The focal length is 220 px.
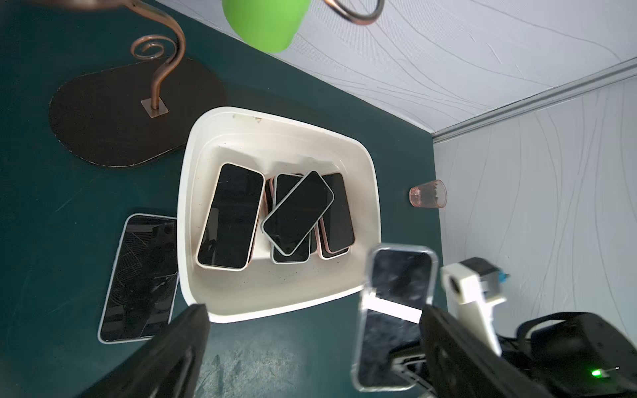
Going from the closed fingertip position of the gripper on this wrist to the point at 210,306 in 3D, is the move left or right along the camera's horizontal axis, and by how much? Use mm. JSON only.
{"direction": "left", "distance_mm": 134}

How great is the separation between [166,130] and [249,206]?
158mm

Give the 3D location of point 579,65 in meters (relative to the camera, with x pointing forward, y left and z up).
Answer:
(0.487, -0.580, 0.259)

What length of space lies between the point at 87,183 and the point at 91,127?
0.220ft

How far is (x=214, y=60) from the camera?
39.6 cm

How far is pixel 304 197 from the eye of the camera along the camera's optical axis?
16.15 inches

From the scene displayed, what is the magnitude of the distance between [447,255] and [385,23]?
65.8 centimetres

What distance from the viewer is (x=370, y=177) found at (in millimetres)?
471

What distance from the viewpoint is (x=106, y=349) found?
27.3 cm

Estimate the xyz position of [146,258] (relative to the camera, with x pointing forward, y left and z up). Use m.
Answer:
(0.301, 0.227, -0.083)

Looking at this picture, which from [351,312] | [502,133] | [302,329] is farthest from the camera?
[502,133]

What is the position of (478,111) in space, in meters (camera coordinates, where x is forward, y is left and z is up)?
(0.670, -0.492, 0.227)

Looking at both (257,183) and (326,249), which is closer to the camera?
(257,183)

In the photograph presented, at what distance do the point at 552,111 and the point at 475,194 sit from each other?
0.861 ft

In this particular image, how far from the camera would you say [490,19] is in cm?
39.1

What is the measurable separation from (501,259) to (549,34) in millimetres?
513

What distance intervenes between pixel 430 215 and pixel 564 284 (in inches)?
12.65

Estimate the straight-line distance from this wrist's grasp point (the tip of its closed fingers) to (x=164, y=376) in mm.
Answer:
54

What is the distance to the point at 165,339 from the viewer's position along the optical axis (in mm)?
74

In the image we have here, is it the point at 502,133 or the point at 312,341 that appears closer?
the point at 312,341

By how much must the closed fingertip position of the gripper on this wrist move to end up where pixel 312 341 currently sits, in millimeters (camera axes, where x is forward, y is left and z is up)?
(330, 5, -216)

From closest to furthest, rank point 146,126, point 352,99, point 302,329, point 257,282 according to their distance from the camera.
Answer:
1. point 146,126
2. point 257,282
3. point 302,329
4. point 352,99

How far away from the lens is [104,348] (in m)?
0.27

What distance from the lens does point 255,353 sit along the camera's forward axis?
0.37 meters

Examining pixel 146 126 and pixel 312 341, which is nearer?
pixel 146 126

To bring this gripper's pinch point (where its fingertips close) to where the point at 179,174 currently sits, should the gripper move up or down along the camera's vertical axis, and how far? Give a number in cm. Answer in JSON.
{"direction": "up", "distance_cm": 7.6}

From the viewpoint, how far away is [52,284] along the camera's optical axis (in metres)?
0.26
